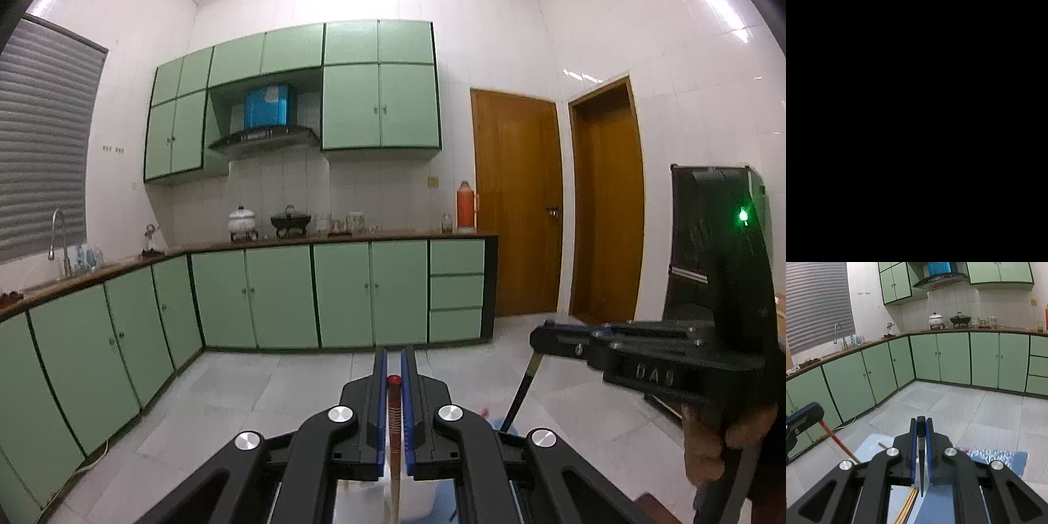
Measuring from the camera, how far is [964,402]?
66.26 inches

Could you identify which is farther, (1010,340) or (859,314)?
(859,314)

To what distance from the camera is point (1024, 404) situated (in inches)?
54.28

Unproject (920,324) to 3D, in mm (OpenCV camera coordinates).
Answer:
(64, -1242, 2522)

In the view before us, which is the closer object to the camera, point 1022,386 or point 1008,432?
point 1008,432

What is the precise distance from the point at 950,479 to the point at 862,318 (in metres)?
2.466

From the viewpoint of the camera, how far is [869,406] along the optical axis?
5.822ft

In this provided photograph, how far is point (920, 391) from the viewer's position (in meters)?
2.107

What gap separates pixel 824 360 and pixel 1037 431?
2.110 metres

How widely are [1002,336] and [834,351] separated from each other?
2.124 metres

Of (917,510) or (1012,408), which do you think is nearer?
(917,510)

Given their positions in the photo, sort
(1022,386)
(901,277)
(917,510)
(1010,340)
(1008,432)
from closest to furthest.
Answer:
(917,510)
(1008,432)
(1010,340)
(1022,386)
(901,277)

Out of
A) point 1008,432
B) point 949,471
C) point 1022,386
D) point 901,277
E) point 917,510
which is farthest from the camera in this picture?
point 901,277

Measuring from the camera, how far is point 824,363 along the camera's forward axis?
1.265 meters

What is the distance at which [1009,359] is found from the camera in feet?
4.770

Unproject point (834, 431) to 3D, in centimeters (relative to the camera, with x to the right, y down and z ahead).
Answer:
(-95.3, 44.7, 150.7)

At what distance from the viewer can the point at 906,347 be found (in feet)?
7.160

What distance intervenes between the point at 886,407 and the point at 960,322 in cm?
148.2

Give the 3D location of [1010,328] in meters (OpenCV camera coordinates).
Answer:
(1.123, -0.761, 1.423)

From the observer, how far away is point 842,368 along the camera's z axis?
4.670 feet

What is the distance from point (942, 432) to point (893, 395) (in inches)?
40.35

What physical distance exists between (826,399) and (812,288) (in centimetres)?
150.5

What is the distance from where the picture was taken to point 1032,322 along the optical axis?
142.5 cm
